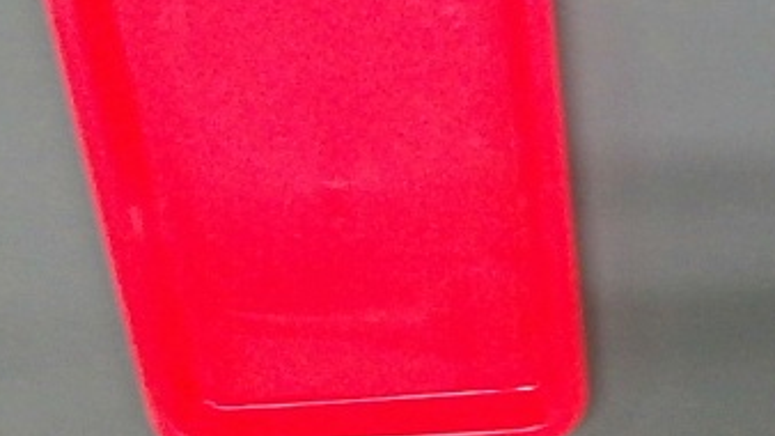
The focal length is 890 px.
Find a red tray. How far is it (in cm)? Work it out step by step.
Position in the image: (310, 60)
Endpoints: (94, 188), (562, 143)
Apparent size = sqrt((562 - 94)**2 + (188 - 143)**2) = 470 px
Physical size ~ 26.5 cm
Distance from the camera = focal length * physical size / apparent size = 890 * 26.5 / 470 = 50.2 cm
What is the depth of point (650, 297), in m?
0.519
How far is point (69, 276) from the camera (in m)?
0.552
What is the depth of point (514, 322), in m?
0.531
